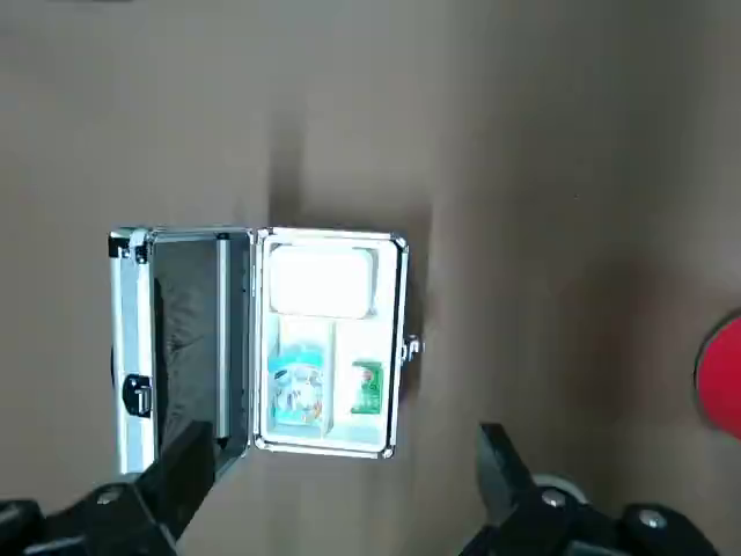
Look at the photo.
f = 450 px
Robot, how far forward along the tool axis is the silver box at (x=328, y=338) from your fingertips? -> Something like 35.1 cm.
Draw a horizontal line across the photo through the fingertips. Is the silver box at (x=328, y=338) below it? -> No.
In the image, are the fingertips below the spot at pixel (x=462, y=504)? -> No.
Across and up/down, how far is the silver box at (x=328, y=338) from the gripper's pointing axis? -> Move 4.8 cm left and 5.6 cm down.
